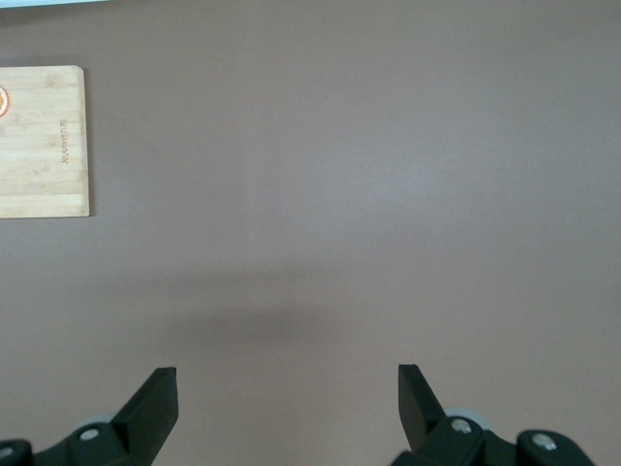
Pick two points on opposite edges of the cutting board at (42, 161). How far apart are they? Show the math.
True span ≈ 24.0 cm
Opposite edges: (41, 67), (44, 217)
Span in the image = sqrt((44 - 41)^2 + (217 - 67)^2) = 150 px
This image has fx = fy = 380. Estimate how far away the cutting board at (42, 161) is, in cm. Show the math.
Depth = focal length * true span / span in the image = 380 * 24.0 / 150 = 60.8 cm
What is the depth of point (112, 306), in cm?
62.6
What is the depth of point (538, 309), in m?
0.590
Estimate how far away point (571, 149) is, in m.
0.575
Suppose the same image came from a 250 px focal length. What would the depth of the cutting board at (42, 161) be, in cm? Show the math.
Depth = focal length * true span / span in the image = 250 * 24.0 / 150 = 40.0 cm
